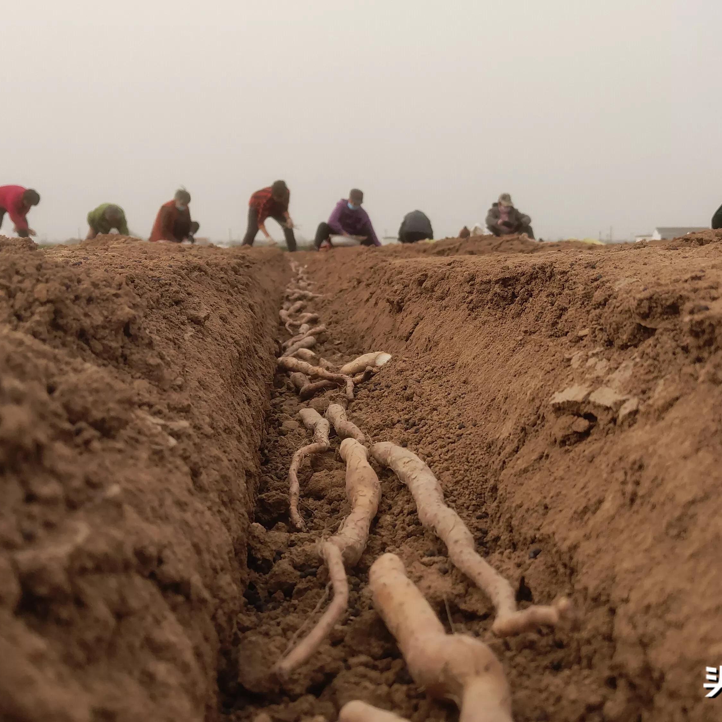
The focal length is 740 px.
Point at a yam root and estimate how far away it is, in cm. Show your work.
Position in the image: (341, 548)
Edge pixels: (284, 677), (364, 447)
Apparent size = sqrt((364 - 284)^2 + (677 - 447)^2) = 244 px
True size: about 27.0 cm
Depth = focal length * true size / apparent size = 740 * 27.0 / 244 = 81.9 cm
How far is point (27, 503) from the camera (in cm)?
52.2
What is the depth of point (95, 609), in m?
0.510
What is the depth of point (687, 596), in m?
0.594
